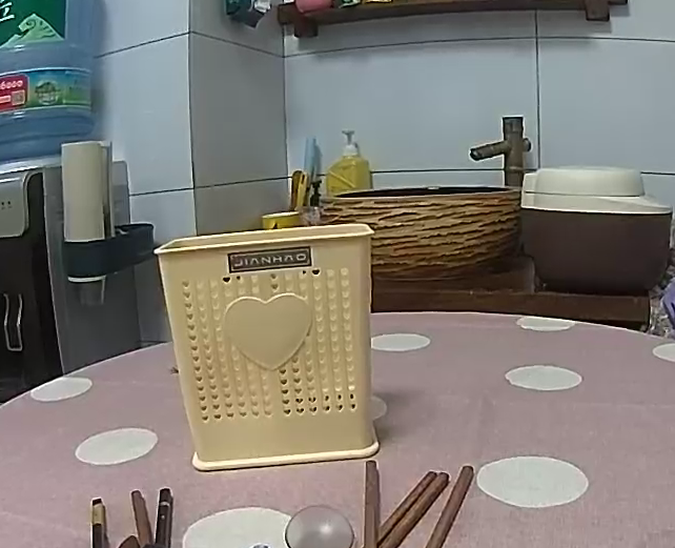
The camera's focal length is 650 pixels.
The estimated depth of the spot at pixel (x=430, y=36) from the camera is 138.7 cm.
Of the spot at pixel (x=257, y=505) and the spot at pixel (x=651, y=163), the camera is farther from the spot at pixel (x=651, y=163).
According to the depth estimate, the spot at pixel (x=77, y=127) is 115.5 cm from the camera.
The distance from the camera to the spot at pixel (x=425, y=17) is 138.4 cm.
